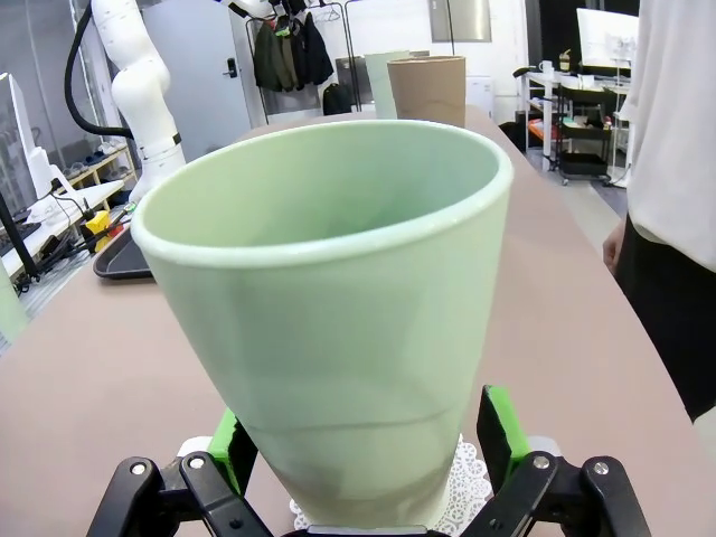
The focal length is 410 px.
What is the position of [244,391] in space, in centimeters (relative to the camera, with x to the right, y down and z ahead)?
(-2.2, 2.1, 7.5)

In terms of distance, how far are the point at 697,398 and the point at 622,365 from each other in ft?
1.318

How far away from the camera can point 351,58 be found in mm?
3639

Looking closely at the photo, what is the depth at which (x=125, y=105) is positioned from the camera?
74.6 centimetres

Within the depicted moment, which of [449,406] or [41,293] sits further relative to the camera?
[41,293]

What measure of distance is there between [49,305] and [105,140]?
12.203ft

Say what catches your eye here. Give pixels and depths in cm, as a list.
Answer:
- cup (336, 301): 5.7 cm

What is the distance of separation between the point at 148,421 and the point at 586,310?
31.3 centimetres

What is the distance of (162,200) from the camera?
0.276 ft

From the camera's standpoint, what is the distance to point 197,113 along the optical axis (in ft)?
12.368

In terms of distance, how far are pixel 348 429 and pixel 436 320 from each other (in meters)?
0.029

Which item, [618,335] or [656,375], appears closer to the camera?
[656,375]

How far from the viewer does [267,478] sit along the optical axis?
0.193 metres

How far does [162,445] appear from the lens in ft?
0.704

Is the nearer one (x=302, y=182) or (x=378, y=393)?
(x=378, y=393)

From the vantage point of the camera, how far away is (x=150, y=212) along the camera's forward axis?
0.078 meters

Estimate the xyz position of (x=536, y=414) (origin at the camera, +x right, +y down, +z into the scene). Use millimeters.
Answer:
(97, 74, 201)

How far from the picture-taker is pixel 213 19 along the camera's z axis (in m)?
3.225
